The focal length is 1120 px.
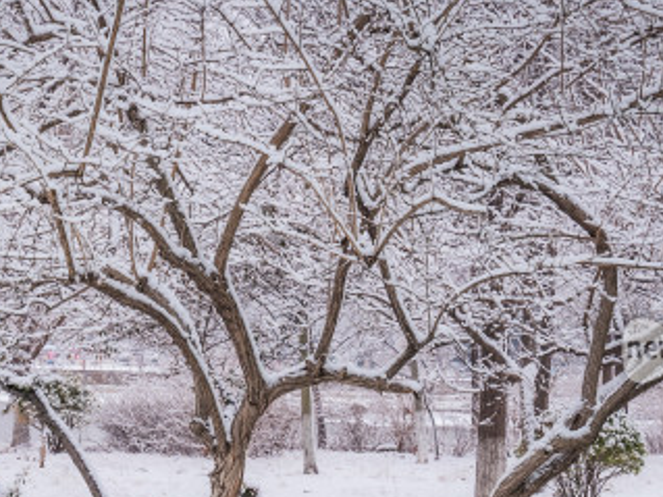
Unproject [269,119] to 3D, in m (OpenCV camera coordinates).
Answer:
(-0.36, -0.72, 6.37)

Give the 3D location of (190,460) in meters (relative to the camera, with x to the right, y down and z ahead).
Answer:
(-2.31, 3.46, 17.91)

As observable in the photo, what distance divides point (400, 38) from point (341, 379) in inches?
59.9

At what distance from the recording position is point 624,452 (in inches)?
512

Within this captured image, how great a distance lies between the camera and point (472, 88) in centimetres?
543

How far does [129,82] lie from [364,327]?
22.1 feet

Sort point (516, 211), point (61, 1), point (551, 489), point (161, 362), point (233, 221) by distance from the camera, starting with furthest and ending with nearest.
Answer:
1. point (161, 362)
2. point (551, 489)
3. point (516, 211)
4. point (61, 1)
5. point (233, 221)

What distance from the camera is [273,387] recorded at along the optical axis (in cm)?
505

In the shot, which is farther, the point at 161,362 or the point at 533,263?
the point at 161,362

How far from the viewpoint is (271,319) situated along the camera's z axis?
8.09 metres

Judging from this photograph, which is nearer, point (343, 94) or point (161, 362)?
point (343, 94)

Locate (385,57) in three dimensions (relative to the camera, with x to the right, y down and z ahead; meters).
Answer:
(0.20, -0.71, 4.29)

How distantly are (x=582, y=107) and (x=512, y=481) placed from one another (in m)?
2.24

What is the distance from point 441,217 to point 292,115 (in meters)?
1.91

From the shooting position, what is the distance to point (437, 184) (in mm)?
5181

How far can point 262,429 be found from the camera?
1949 cm

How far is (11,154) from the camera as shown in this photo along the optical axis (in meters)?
5.06

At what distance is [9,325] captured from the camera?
7.75 meters

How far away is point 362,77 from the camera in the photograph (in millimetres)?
5520

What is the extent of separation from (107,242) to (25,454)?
13209 mm

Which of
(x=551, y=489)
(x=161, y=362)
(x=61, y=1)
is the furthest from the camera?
(x=161, y=362)

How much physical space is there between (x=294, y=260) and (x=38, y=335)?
5.80ft
